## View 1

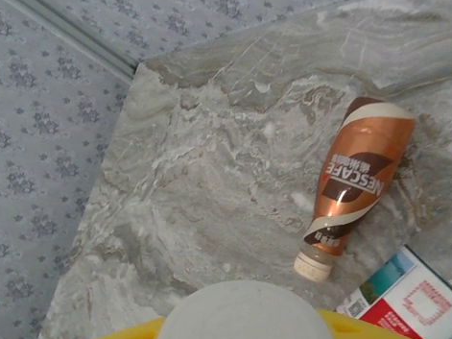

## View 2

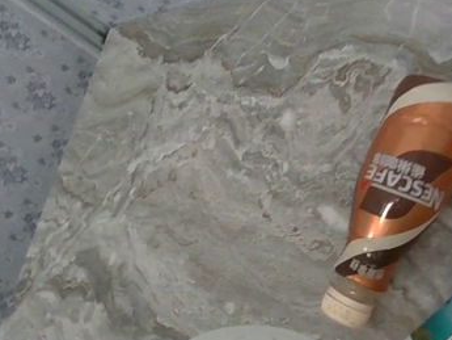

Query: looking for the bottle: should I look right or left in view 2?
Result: right
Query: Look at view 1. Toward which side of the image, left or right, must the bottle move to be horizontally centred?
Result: left
